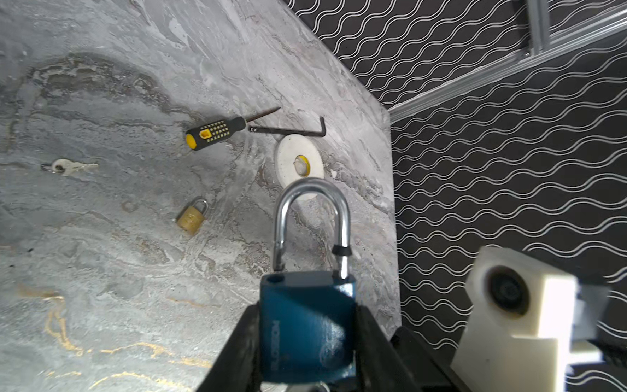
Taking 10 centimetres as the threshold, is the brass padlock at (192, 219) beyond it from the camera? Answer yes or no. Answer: yes
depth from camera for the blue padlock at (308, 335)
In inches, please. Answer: 3.3 inches
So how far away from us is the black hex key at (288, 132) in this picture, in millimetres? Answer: 439 millimetres
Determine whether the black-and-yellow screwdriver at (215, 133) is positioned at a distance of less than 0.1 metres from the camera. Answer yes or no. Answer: no
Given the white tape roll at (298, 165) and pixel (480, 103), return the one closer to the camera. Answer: the white tape roll at (298, 165)
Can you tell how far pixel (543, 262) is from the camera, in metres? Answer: 0.114 metres
